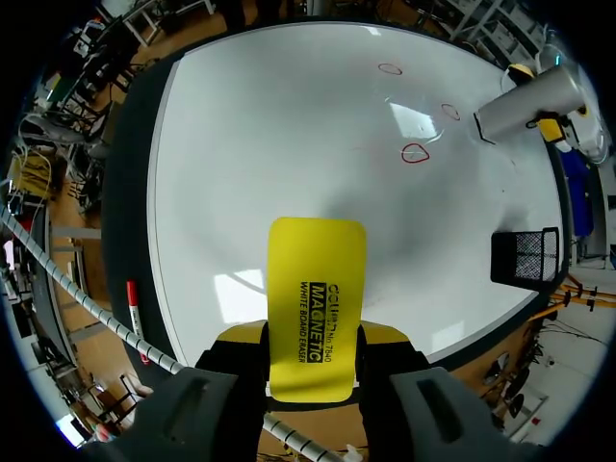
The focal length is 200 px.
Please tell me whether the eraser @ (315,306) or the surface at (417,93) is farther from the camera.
surface at (417,93)
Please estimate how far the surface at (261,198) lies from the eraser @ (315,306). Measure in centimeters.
14.8
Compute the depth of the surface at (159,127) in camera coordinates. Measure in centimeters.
20.8
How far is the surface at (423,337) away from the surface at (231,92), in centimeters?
40.8
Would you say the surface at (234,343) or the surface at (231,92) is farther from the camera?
surface at (231,92)
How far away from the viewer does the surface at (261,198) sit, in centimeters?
20.6
